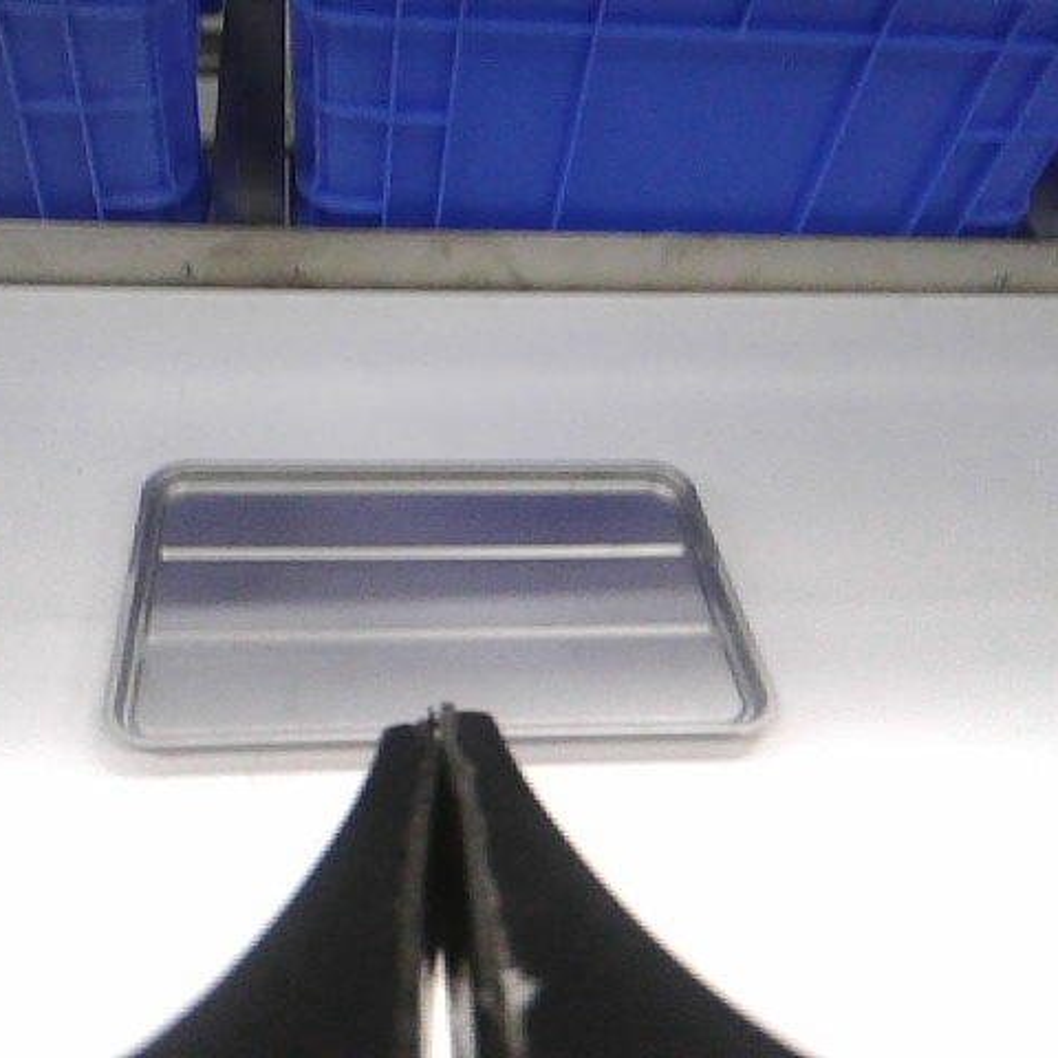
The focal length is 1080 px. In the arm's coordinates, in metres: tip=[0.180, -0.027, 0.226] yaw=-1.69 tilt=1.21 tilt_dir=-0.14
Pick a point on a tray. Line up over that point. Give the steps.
Tray: pixel (428, 598)
Where the gripper would land: below the picture
Error right in the picture ≈ 0.007 m
Error up in the picture ≈ 0.228 m
Picture right, in the arm's axes = (cos(yaw), sin(yaw)) = (cos(-1.69), sin(-1.69)) = (-0.119, -0.993)
Picture up, in the arm's axes = (-sin(yaw), cos(yaw)) = (0.993, -0.119)
Move = error right × picture right + error up × picture up = 0.007 × (-0.119, -0.993) + 0.228 × (0.993, -0.119) = (0.226, -0.034) m
Goal = tip + move = (0.180, -0.027) + (0.226, -0.034) = (0.406, -0.061) m
Distance to move = √(0.226² + (-0.034)²) = 0.229 m
Lined up already (within 0.02 m)? 0.229 ≥ 0.02, so no
